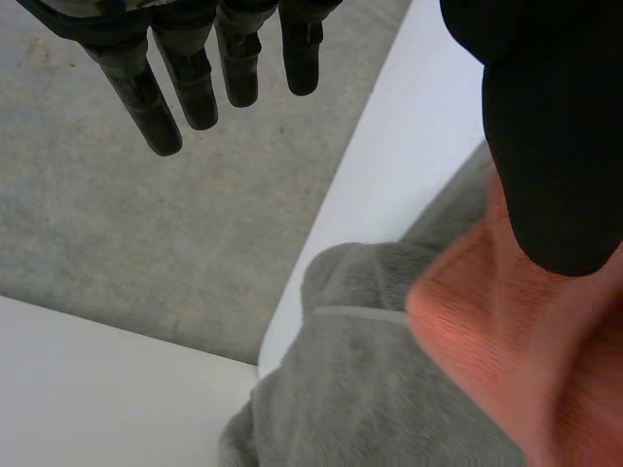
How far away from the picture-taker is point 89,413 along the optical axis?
1.256ft

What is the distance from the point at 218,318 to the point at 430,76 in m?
0.448

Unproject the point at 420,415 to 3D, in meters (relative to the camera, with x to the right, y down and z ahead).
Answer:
(0.055, 0.092, 0.196)

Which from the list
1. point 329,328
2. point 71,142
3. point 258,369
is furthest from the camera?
point 258,369

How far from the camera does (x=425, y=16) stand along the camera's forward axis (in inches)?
18.54

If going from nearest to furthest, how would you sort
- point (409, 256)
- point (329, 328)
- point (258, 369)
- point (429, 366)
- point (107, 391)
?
point (429, 366), point (409, 256), point (329, 328), point (107, 391), point (258, 369)

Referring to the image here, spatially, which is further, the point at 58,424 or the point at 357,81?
the point at 357,81

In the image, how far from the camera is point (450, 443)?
176 mm

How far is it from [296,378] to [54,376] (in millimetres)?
272

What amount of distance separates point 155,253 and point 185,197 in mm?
94

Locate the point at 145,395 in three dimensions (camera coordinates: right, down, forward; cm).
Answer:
(-19.4, 18.5, 44.1)

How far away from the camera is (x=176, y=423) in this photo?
418 mm

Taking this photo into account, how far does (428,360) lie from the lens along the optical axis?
0.207 m

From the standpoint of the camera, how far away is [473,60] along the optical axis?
319mm

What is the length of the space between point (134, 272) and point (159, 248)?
50 mm

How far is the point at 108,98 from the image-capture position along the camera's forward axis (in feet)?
1.624

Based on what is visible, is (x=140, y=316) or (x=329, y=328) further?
(x=140, y=316)

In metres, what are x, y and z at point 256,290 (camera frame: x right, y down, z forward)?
(-0.088, 0.084, 0.601)

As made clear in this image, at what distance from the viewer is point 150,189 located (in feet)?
1.745

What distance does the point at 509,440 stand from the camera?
153mm

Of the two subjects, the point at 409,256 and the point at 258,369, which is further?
the point at 258,369

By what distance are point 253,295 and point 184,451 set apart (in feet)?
0.835

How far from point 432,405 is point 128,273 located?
48.8cm
